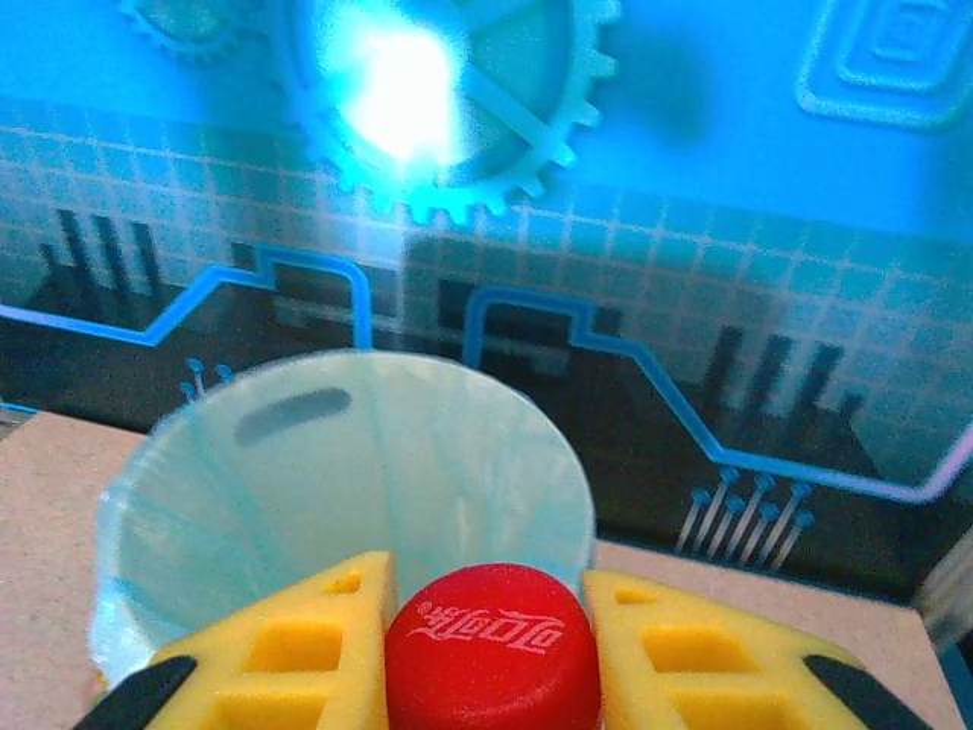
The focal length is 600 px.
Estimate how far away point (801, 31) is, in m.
0.397
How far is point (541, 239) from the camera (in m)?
0.522
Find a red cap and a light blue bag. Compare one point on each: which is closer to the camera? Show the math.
Red cap: pixel (491, 650), depth ≈ 7.4 cm
Light blue bag: pixel (320, 460), depth ≈ 45.2 cm
Compare the depths: 7.4 < 45.2
Closer to the camera: red cap
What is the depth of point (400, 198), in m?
0.527
